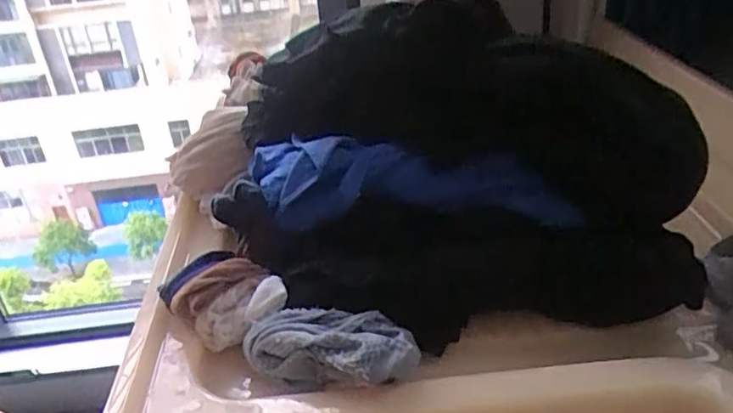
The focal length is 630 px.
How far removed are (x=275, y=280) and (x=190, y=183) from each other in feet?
0.643

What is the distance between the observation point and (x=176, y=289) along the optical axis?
481 millimetres

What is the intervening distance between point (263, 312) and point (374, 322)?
3.21 inches

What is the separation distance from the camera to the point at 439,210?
0.513m

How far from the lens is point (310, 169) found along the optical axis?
506mm

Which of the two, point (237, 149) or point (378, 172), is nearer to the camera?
point (378, 172)

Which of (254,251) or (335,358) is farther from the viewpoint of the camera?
(254,251)

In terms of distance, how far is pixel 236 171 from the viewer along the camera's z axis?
59.1cm

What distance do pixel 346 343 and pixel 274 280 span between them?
84 mm

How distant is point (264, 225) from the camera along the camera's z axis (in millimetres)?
504

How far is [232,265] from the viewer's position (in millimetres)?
482

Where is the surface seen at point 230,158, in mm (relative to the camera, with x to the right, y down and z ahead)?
(-125, -44, 574)

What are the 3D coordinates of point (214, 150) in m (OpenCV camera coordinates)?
(-0.141, -0.051, 0.579)

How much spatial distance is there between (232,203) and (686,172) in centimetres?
36.2

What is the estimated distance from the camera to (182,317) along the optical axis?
48.0 cm

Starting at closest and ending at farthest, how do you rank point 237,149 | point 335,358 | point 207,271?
point 335,358 < point 207,271 < point 237,149

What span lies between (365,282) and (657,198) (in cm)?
24.0

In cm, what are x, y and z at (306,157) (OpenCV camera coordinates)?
(-4.9, -4.0, 51.3)

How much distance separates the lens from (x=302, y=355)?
0.431 m

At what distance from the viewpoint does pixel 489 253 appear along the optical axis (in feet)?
1.620

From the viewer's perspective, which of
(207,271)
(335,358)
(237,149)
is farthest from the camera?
(237,149)

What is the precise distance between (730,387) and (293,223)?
331mm

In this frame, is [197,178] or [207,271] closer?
[207,271]
